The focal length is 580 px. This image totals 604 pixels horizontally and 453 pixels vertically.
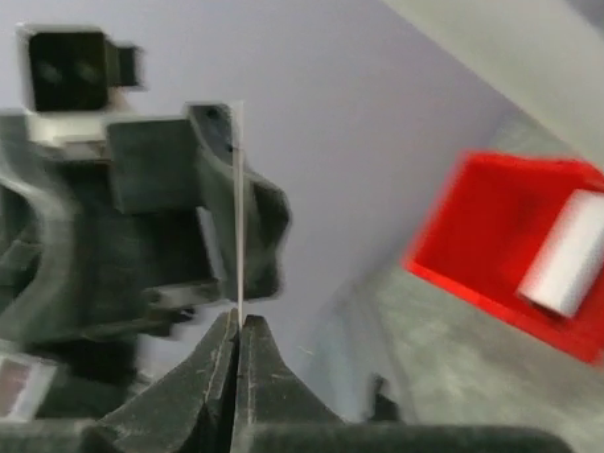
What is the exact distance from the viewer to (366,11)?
1.838 ft

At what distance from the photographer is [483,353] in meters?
0.51

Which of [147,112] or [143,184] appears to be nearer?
[143,184]

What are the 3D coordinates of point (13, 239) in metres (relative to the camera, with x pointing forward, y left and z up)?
(0.220, 0.115, -0.005)

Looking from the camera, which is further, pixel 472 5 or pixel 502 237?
pixel 502 237

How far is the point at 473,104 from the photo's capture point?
619 mm

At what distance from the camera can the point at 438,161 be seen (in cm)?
65.3

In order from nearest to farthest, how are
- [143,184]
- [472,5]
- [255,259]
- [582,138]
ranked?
[472,5] → [582,138] → [255,259] → [143,184]

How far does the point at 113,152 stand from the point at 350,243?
48.1 centimetres

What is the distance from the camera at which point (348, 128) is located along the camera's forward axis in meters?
0.62

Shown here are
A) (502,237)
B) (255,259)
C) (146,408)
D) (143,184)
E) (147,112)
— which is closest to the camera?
(146,408)

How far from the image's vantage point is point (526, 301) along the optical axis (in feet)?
1.44

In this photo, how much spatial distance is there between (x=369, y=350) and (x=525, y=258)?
0.21 meters

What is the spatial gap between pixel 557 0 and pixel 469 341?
1.374 ft

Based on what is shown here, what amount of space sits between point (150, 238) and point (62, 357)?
0.13 meters

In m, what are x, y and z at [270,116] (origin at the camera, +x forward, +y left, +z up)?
(0.609, 0.034, 0.115)

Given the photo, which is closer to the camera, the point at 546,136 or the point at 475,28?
the point at 475,28

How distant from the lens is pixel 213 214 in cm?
26.0

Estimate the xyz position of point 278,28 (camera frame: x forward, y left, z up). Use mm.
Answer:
(562, 24, 191)

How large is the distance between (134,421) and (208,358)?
3.2 cm

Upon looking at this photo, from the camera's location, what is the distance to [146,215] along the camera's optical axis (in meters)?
0.25

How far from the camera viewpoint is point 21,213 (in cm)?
22.4

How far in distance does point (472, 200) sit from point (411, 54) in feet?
0.55
